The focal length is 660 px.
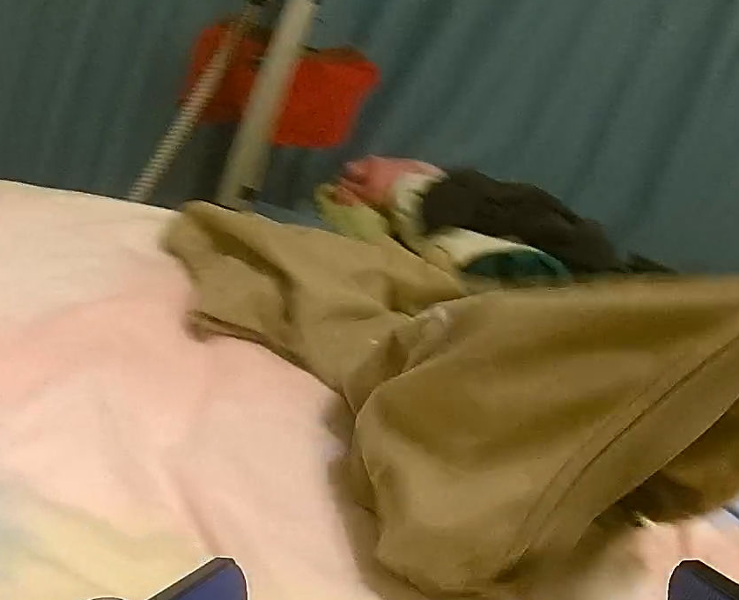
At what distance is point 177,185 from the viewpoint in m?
1.484

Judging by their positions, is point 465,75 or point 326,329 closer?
point 326,329

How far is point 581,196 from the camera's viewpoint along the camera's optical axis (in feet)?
5.678

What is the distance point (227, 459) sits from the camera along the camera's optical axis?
1.054 feet

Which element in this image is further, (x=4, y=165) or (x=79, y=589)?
(x=4, y=165)

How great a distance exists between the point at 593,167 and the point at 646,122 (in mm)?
212

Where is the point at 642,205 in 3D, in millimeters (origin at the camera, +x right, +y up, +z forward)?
(772, 291, 1751)

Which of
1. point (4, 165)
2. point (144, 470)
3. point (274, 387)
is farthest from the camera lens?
point (4, 165)

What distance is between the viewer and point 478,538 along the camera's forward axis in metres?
0.239

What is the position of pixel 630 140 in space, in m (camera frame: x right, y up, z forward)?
(0.709, 0.468, 1.689)

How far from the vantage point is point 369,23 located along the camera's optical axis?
1.560 meters

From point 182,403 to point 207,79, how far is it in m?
0.923

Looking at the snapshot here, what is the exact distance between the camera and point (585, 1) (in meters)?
1.565

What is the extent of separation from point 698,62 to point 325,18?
1038 mm

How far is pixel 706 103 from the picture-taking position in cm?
166.5

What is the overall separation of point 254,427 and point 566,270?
3.566 ft

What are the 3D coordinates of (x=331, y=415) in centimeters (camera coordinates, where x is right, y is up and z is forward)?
(-2.3, -6.7, 37.9)

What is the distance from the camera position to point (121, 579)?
0.755 ft

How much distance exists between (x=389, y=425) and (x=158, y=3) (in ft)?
5.211

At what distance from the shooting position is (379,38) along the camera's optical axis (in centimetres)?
157.3

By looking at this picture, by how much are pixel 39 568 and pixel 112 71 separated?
160.7 cm

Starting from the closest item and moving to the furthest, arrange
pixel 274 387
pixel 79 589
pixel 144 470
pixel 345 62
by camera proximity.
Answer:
pixel 79 589
pixel 144 470
pixel 274 387
pixel 345 62

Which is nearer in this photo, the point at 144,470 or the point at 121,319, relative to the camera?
the point at 144,470
